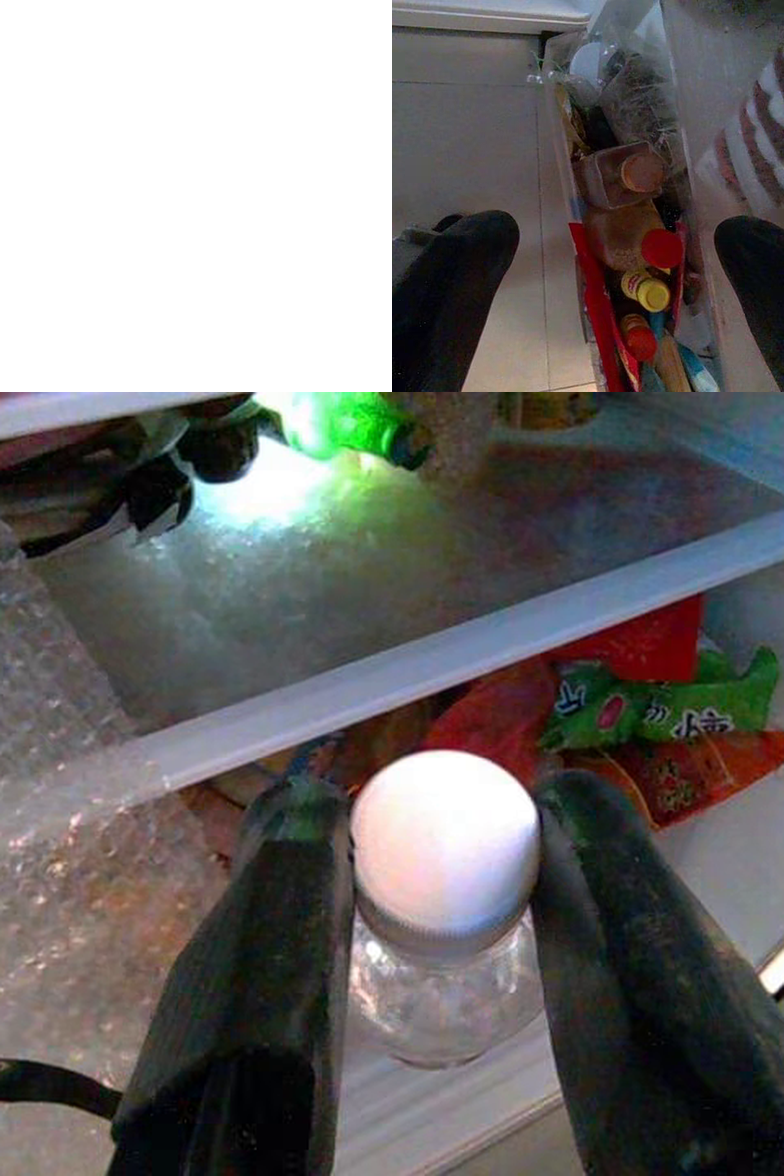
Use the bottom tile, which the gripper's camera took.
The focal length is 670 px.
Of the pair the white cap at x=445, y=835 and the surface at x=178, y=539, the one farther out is the surface at x=178, y=539.
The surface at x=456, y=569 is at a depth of 409 mm.
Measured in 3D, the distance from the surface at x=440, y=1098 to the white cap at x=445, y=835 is 639 mm.
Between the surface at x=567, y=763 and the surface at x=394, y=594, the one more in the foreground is the surface at x=394, y=594.
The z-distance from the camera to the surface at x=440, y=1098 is 648 mm.
